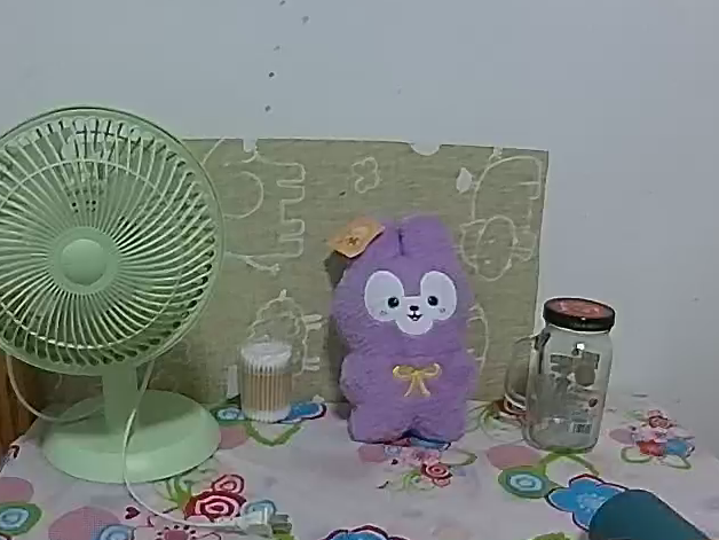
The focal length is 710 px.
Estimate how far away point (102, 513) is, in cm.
56.1
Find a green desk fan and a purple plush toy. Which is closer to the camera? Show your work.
Green desk fan: at (86, 226), depth ≈ 50.3 cm
Purple plush toy: at (403, 298), depth ≈ 67.3 cm
Depths: 50.3 < 67.3
Answer: green desk fan
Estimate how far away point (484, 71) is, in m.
0.681
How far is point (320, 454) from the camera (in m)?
0.664
